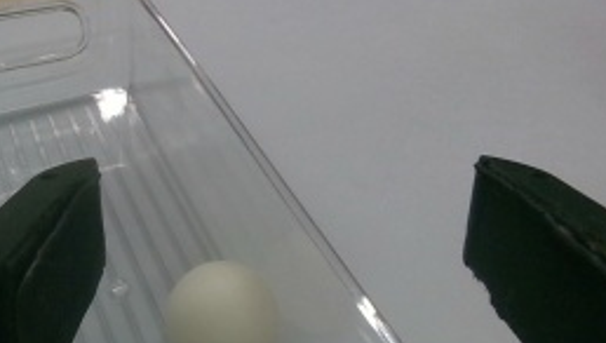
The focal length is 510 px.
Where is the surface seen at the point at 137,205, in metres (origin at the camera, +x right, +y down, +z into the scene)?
(-0.080, 0.017, 0.239)

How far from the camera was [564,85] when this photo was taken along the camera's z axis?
1.252 feet

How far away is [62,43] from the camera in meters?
0.258

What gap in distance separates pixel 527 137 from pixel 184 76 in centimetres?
22.3

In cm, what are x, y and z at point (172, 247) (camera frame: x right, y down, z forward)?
(-6.0, 3.5, 22.8)

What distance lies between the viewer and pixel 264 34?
35.6cm

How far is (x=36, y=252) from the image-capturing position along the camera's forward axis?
0.218 feet

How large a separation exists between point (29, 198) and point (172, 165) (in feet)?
0.608

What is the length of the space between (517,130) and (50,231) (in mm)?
317

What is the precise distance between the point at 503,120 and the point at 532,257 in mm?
274

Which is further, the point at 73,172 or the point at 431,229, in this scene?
the point at 431,229

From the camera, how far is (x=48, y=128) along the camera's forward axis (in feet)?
0.846

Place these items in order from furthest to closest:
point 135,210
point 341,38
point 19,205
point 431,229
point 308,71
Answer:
point 341,38 → point 308,71 → point 431,229 → point 135,210 → point 19,205

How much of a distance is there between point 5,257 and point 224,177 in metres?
0.202

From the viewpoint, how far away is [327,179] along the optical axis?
0.905 feet

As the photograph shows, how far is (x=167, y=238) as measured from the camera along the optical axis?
23.1 centimetres

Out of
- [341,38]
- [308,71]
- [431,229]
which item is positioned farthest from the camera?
[341,38]

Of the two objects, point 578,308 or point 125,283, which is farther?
point 125,283

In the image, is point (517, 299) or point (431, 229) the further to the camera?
point (431, 229)

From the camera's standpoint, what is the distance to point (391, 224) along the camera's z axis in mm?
265

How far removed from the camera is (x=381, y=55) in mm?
365

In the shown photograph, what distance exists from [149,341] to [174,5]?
249mm

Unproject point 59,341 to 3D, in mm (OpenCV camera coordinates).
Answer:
(-37, 26, 74)
